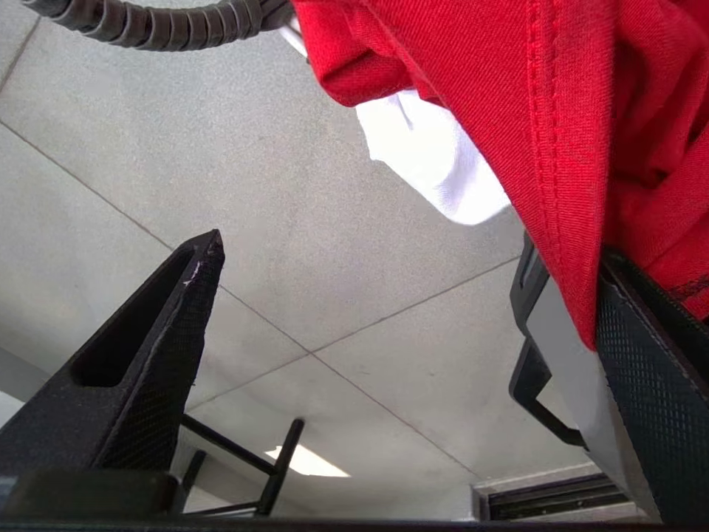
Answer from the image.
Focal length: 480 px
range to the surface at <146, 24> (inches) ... 6.2
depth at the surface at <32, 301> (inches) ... 37.0
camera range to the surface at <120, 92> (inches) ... 24.3
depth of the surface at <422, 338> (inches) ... 34.9
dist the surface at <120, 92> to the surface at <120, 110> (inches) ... 1.0
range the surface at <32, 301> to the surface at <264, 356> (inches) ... 18.1
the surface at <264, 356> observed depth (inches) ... 38.3
